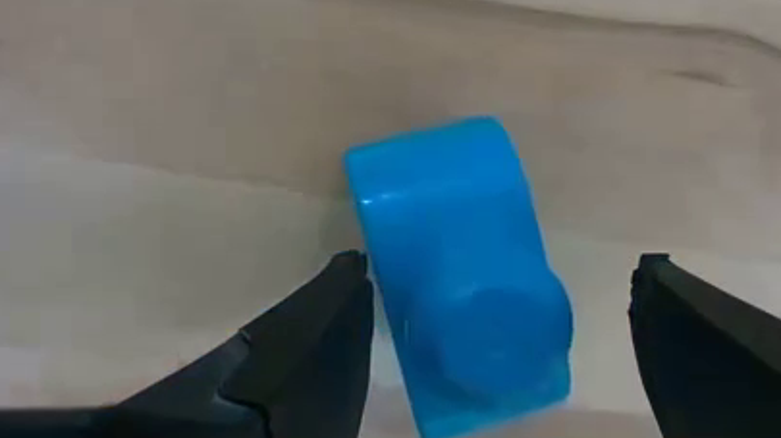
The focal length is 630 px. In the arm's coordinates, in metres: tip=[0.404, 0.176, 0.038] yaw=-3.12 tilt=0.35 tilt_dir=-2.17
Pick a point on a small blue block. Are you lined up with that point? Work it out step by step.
Small blue block: at (461, 282)
Going straight down, the gripper lands at: (504, 280)
Offset right in the image ≈ -0.008 m
Offset up in the image ≈ -0.001 m
Image right, in the arm's axes = (cos(yaw), sin(yaw)) = (cos(-3.12), sin(-3.12)) = (-1.000, -0.022)
Image up, in the arm's axes = (-sin(yaw), cos(yaw)) = (0.022, -1.000)
Move = offset right * image right + offset up * image up = -0.008 * (-1.000, -0.022) + (-0.001) * (0.022, -1.000) = (0.008, 0.001) m
Goal = tip + move = (0.404, 0.176) + (0.008, 0.001) = (0.412, 0.177) m
Length of the move = sqrt(0.008^2 + 0.001^2) = 0.008 m
Lined up (within 0.02 m)? 0.008 < 0.02, so yes
